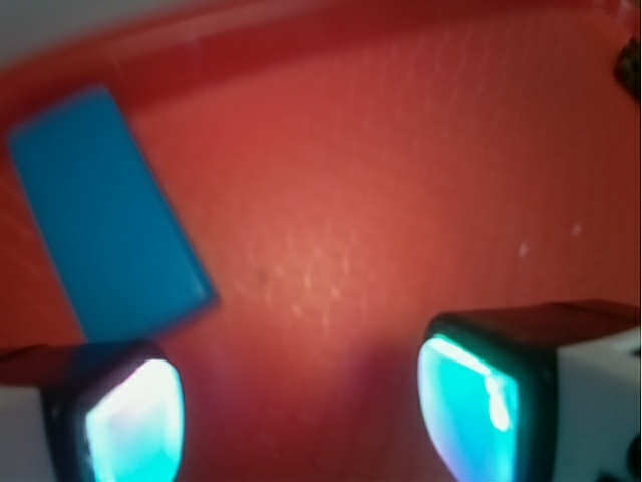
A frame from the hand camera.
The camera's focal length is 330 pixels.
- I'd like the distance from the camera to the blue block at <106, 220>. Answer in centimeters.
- 9.4 centimeters.
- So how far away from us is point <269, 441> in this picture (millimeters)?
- 90 millimeters.
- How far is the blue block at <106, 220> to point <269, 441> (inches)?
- 3.1 inches.
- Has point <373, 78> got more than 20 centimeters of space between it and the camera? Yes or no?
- No.
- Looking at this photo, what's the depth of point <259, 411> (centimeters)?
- 9.1 centimeters.
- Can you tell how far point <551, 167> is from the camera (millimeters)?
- 118 millimeters.
